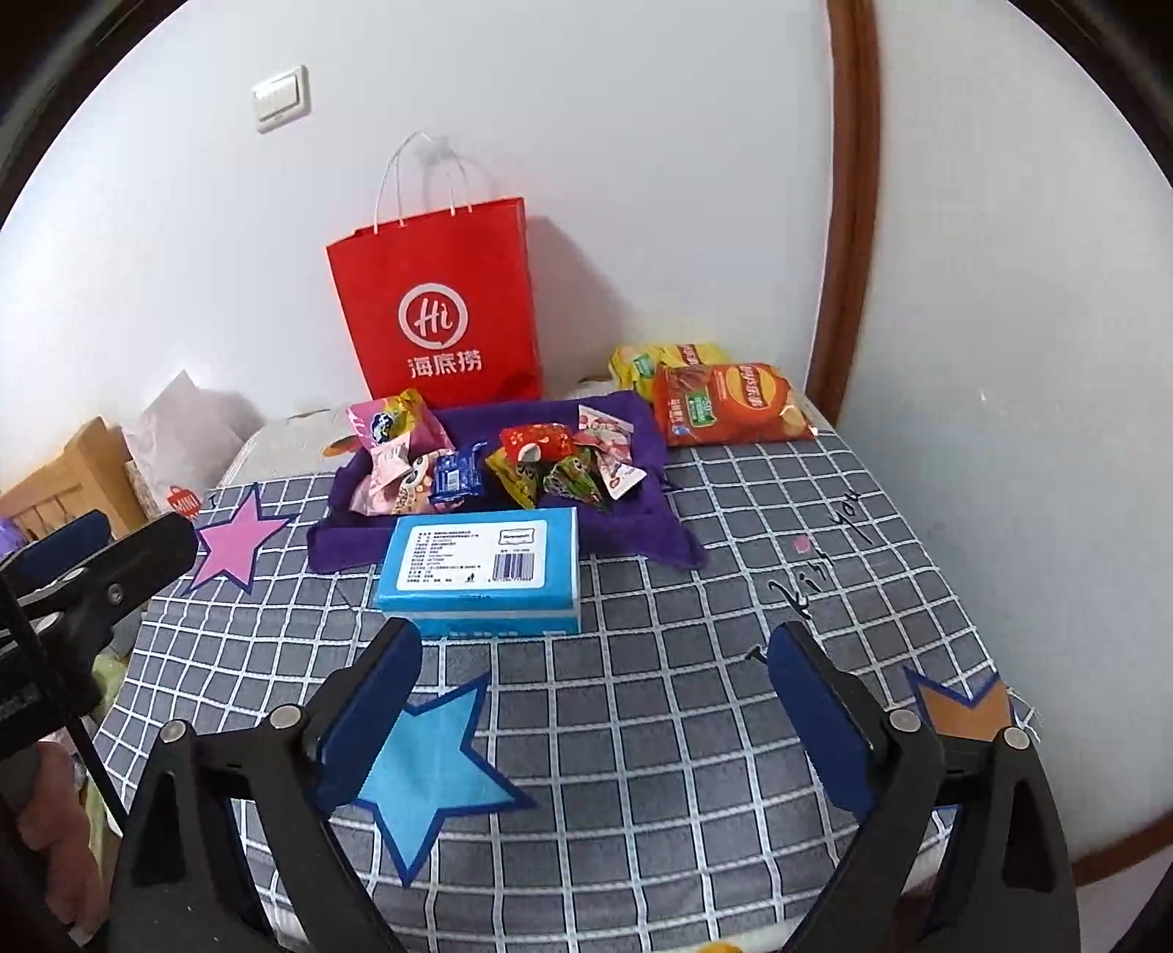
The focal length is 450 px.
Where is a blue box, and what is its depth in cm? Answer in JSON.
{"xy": [458, 574], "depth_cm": 32.1}
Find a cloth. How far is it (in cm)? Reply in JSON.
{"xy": [641, 524], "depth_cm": 38.7}
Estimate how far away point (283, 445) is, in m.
0.569
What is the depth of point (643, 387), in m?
0.553
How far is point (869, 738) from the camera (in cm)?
6.3
